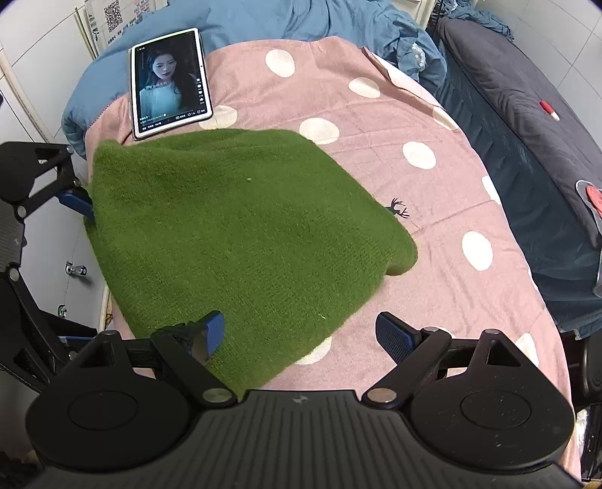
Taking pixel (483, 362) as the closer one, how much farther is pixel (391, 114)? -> 0.442 meters
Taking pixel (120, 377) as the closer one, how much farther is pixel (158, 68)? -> 0.402 meters
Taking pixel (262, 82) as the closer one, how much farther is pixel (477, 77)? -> 0.281 meters
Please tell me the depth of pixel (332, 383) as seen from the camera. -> 0.309 meters
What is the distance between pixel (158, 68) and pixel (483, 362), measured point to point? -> 0.672 meters
